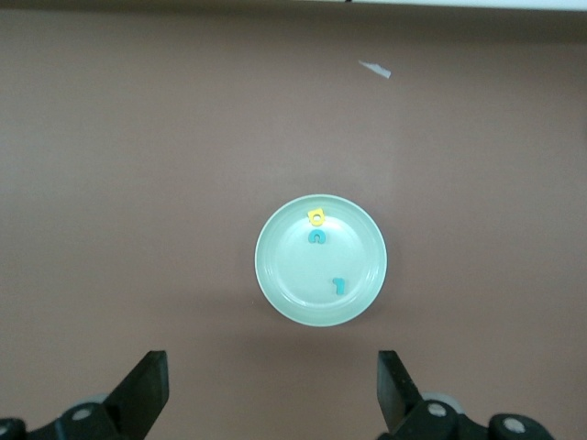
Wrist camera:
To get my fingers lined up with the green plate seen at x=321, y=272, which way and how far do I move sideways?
Right 4.8 centimetres

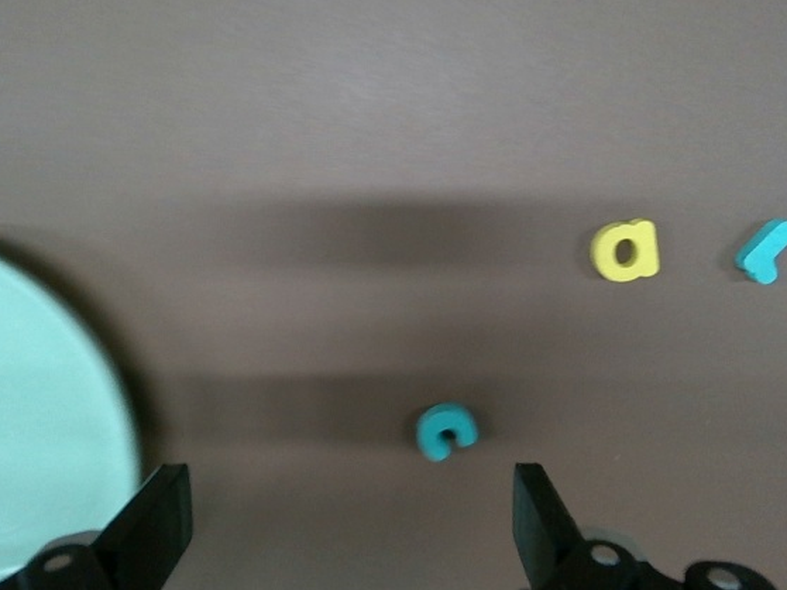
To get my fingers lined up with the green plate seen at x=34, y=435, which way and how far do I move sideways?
Left 15.4 centimetres

